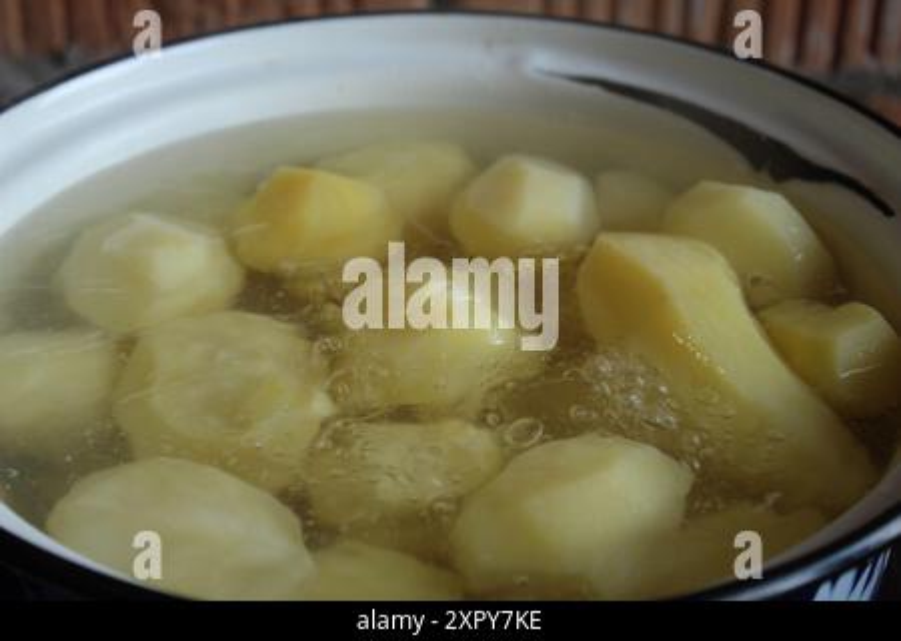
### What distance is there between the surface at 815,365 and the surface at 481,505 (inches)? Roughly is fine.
4 in or so.

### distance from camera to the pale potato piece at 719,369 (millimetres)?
The camera is 464 mm from the pale potato piece at 719,369.

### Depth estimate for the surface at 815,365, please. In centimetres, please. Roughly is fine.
It's 48 cm away.

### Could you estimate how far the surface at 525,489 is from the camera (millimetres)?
438 mm, roughly.

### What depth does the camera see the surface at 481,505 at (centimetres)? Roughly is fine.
44 cm.

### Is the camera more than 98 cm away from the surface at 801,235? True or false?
False

